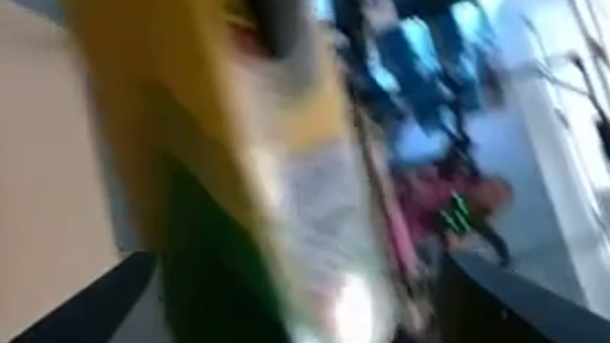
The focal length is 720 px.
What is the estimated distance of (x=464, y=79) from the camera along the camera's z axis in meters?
4.074

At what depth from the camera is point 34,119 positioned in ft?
1.354

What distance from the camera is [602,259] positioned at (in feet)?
13.761

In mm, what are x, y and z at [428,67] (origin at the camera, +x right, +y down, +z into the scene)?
(602, -514, 3649)

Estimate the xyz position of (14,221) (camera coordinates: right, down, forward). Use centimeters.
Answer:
(-15.1, 2.6, 36.6)

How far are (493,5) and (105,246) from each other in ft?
13.460

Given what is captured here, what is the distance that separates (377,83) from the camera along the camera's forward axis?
365.1 cm

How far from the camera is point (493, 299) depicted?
90 mm

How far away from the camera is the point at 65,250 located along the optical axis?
0.404 m

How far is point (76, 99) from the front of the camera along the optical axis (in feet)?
1.547

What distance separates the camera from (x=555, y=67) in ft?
13.775

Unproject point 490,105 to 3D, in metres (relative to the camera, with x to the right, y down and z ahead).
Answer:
(1.037, -0.373, 4.189)

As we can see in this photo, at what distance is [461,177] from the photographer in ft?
12.058
